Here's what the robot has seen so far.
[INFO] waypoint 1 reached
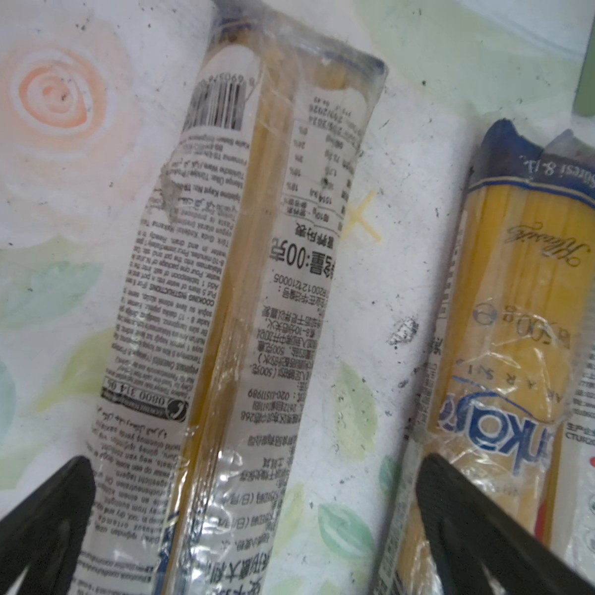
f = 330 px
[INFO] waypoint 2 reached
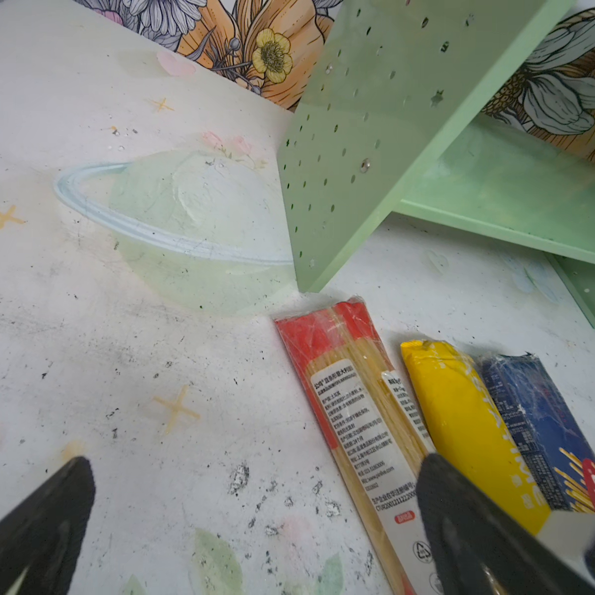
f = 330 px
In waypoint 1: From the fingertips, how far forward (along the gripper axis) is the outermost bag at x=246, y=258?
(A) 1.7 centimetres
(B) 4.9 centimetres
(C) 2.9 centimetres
(B)
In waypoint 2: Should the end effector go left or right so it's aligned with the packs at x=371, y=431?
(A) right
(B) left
(A)
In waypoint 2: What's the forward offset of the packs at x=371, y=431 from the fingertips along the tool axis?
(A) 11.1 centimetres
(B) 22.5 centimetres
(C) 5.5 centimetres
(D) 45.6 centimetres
(A)
